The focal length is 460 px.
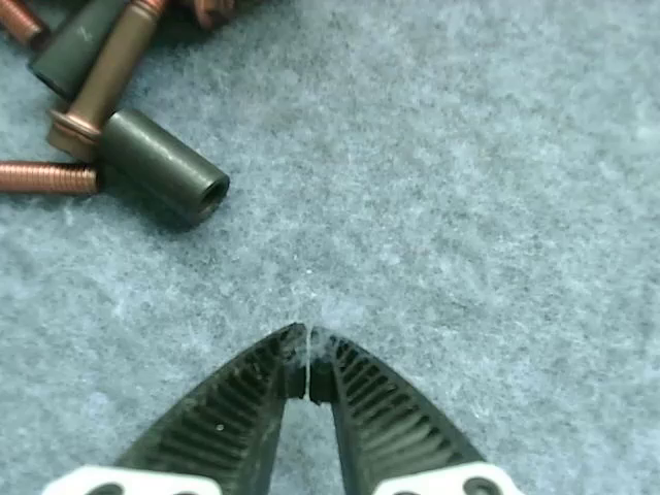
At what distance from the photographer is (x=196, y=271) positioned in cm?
13.8

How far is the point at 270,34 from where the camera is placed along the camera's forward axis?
0.497ft

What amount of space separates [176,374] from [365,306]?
58 mm

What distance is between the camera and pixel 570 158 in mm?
148

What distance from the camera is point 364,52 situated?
0.497ft

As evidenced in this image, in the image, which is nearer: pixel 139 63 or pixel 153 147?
pixel 153 147

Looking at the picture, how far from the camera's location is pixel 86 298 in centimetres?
13.6

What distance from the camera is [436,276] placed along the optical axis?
0.14 meters

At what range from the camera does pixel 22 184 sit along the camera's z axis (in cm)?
13.4

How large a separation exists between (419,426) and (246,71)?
11.7 centimetres

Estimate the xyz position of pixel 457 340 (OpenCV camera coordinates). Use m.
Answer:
(0.035, 0.027, 0.138)

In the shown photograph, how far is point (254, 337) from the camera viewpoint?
0.446ft

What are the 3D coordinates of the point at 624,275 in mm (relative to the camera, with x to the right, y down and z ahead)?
(87, 8, 143)

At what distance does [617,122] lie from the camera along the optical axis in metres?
0.15

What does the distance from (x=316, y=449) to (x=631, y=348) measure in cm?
9.8

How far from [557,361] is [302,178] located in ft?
0.31

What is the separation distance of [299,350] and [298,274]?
0.106ft

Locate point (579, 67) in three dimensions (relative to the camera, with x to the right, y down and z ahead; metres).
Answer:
(0.078, -0.059, 0.154)
